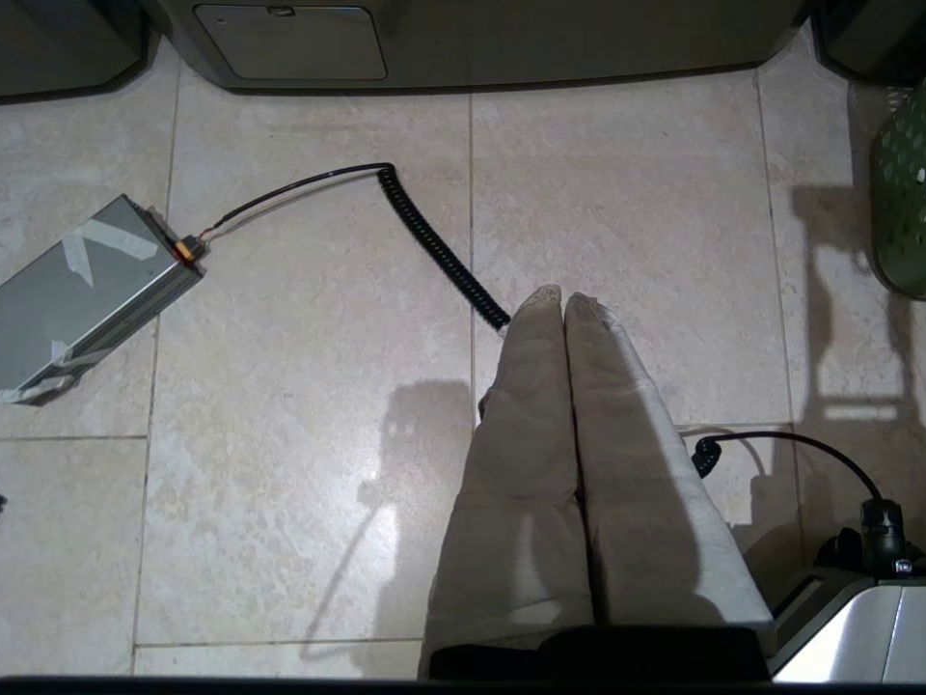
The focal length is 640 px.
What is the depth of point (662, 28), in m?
0.624
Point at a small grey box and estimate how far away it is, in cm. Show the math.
Location: (47, 324)
Opposite edges: (41, 256), (112, 349)
Apparent size = sqrt((112 - 41)**2 + (349 - 256)**2) = 117 px
Real size ~ 11.1 cm
Distance from the camera = focal length * real size / apparent size = 640 * 11.1 / 117 = 60.7 cm
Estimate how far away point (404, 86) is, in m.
0.686
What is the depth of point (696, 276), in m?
0.681
